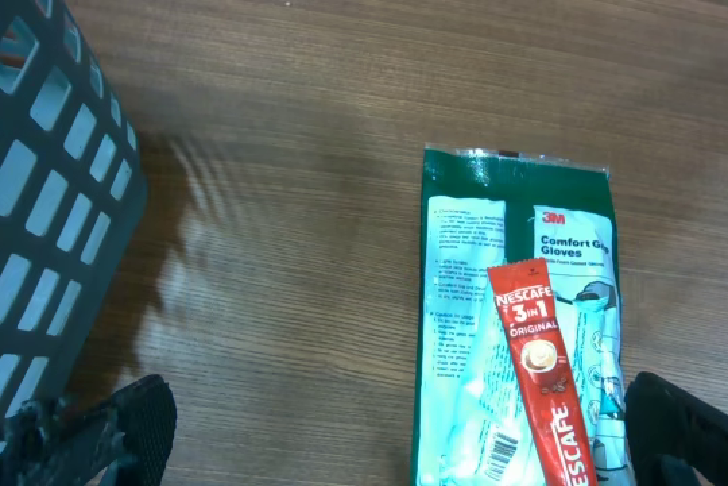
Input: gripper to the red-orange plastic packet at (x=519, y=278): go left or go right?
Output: Confirmed: right.
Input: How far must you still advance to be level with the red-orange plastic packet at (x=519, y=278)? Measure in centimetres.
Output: 13.5 centimeters from the fingertips.
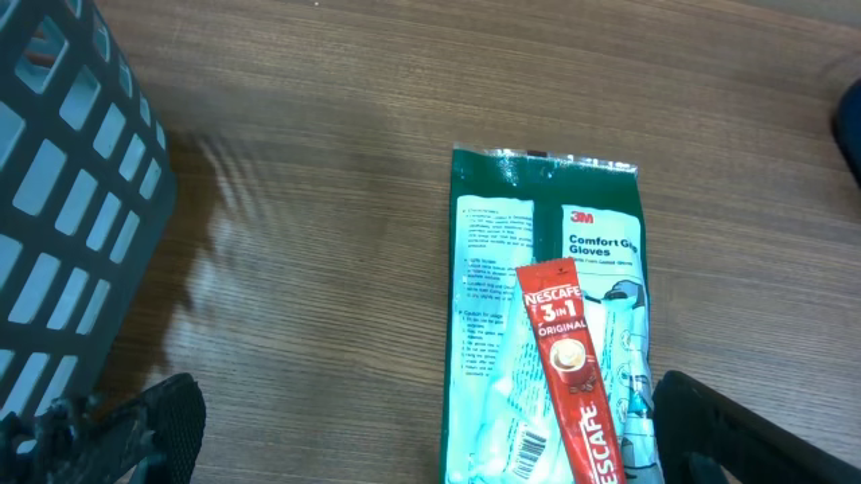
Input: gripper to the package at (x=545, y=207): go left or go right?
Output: Confirmed: right.
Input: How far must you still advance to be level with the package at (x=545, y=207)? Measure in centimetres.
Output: 20.3 centimeters from the fingertips.
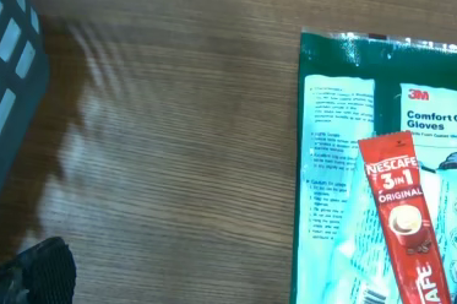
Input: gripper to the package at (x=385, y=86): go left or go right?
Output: Confirmed: right.
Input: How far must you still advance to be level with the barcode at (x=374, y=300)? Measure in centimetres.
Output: 8.3 centimeters from the fingertips.
